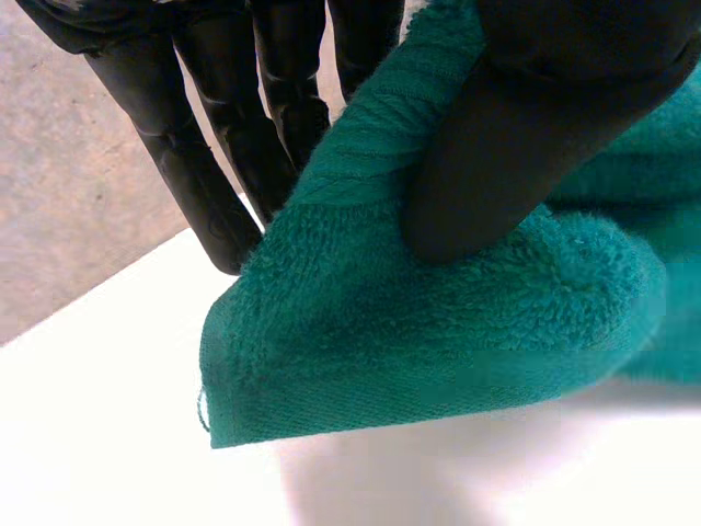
i need the depth for point (45, 299)
Measure in centimeters. Tell me briefly.

Depth: 58.3 cm.

closer to camera: point (102, 198) or point (37, 361)? Tell me briefly.

Point (37, 361).

the depth at point (76, 199) (centimeters)? Tell me briefly.

The camera is 56.8 cm from point (76, 199).

What's the 3D distance point (76, 199) to point (145, 215) (centimeters)? Tell me briefly.

They're about 8.6 cm apart.

How far apart, point to point, are point (4, 138) and point (83, 254) (centimeters)? Tell me briefly.

Around 16.5 cm.

please estimate depth for point (83, 254)
Measure in centimeters. Tell me briefly.

I'd estimate 59.0 cm.

Depth estimate for point (145, 215), please. Measure in centimeters. Tell me briefly.

61.5 cm from the camera.

